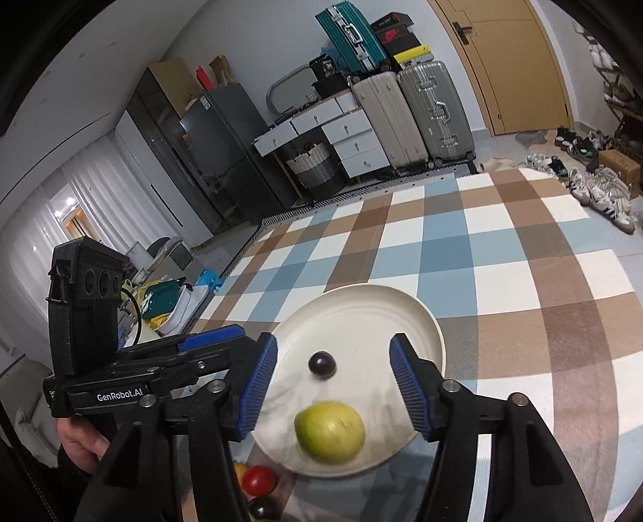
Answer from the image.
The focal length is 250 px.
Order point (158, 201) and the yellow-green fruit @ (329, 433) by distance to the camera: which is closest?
the yellow-green fruit @ (329, 433)
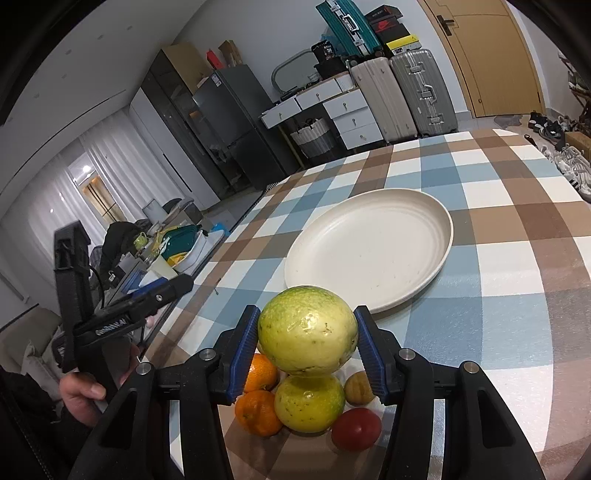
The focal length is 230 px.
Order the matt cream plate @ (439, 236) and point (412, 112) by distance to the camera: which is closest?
the matt cream plate @ (439, 236)
